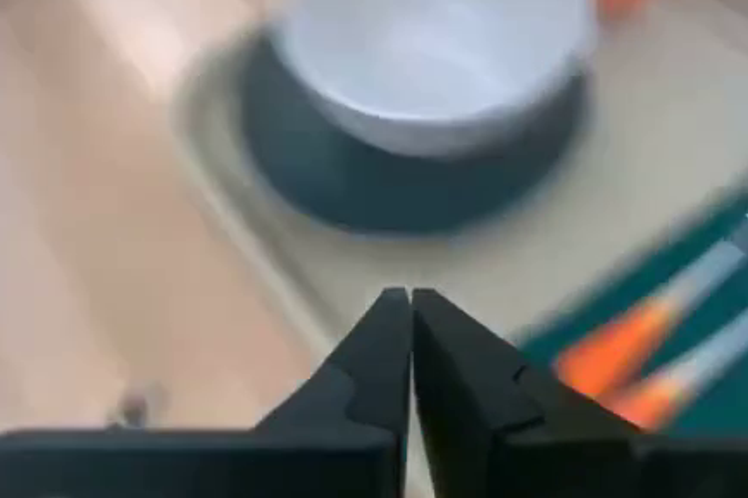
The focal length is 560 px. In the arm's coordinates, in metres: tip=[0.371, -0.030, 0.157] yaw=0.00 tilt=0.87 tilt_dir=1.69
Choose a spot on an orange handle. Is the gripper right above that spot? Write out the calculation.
Orange handle: pixel (600, 361)
Going straight down, the gripper lands at: (438, 433)
Offset right in the image ~ 0.075 m
Offset up in the image ~ 0.028 m
Image right, in the arm's axes = (cos(yaw), sin(yaw)) = (cos(0.00), sin(0.00)) = (1.000, 0.000)
Image up, in the arm's axes = (-sin(yaw), cos(yaw)) = (0.000, 1.000)
Move = offset right * image right + offset up * image up = 0.075 * (1.000, 0.000) + 0.028 * (0.000, 1.000) = (0.075, 0.028) m
New position = tip + move = (0.371, -0.030) + (0.075, 0.028) = (0.446, -0.002) m
Length of the move = sqrt(0.075**2 + 0.028**2) = 0.080 m
Lined up (within 0.02 m)? 0.080 >= 0.02, so no
